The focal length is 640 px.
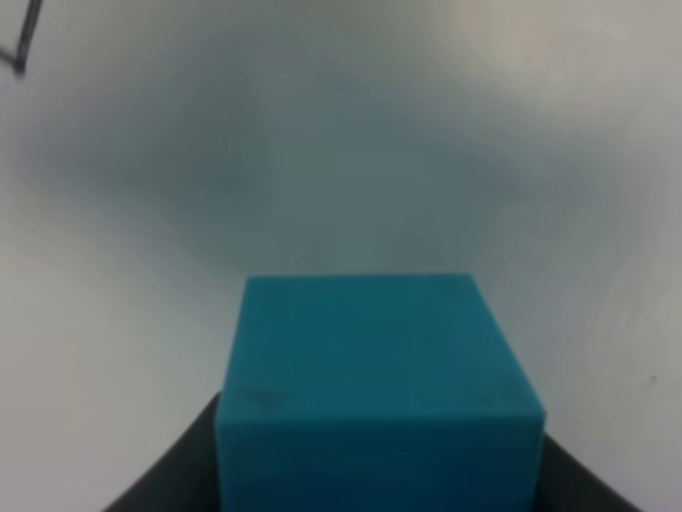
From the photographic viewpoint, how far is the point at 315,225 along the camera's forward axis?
16.6 centimetres

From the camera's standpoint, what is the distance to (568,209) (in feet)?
0.521

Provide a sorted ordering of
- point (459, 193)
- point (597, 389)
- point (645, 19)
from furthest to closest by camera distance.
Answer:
point (597, 389) > point (459, 193) > point (645, 19)

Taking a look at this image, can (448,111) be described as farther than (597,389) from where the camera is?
No

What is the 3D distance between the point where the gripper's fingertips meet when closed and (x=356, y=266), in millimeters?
55

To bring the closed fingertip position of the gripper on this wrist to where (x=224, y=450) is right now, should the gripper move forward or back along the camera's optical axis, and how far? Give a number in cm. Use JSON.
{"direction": "back", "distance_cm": 2.9}

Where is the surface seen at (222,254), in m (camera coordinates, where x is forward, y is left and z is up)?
(0.172, 0.033, 0.002)

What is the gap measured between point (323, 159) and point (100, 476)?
133mm

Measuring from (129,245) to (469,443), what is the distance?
0.373 ft

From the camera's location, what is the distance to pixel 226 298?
0.179 m

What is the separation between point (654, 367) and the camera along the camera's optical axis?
6.98 inches

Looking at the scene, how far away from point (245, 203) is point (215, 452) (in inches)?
3.21

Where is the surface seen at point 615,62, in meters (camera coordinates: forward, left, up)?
(0.143, -0.059, 0.043)

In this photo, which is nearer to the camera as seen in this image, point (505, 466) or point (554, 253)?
point (505, 466)

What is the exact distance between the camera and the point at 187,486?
88 millimetres

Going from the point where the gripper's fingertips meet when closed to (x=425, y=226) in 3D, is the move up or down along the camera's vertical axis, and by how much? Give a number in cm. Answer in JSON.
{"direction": "up", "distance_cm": 3.9}

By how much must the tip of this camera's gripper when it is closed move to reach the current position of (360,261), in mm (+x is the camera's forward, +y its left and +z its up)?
(46, 0, 30)

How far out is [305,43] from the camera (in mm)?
146

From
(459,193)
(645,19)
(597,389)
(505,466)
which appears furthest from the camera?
(597,389)

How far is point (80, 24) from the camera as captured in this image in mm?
148

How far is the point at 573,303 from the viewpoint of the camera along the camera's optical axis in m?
0.170

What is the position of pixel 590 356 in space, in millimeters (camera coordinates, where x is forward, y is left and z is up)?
(177, -67, -26)

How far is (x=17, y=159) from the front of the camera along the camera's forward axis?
165 millimetres

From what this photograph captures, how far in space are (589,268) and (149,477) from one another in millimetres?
120

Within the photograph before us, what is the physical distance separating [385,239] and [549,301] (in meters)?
0.046

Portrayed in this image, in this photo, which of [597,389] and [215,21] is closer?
[215,21]

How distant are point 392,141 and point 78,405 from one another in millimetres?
127
